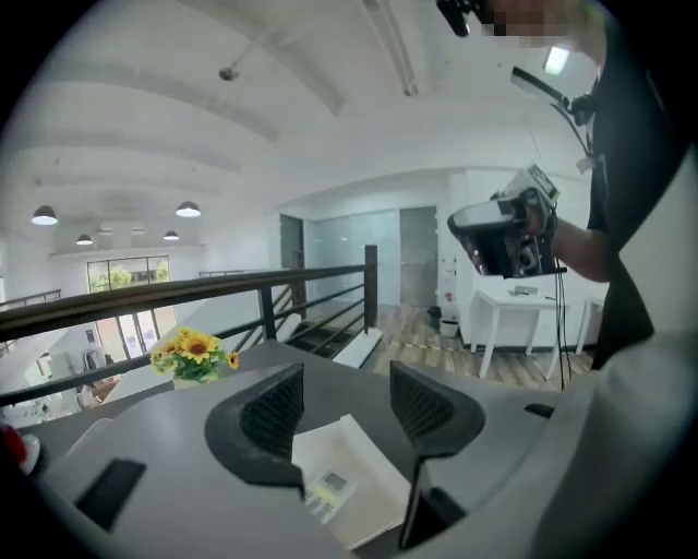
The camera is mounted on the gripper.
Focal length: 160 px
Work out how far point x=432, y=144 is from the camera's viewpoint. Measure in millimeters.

approximately 1705 millimeters

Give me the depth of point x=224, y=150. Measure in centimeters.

approximately 277.6 centimeters

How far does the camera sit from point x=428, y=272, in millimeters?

approximately 3887 millimeters

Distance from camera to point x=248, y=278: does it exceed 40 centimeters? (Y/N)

Y

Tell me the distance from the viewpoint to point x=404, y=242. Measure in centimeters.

approximately 411.5 centimeters

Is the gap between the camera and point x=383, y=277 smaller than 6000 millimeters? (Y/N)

Y

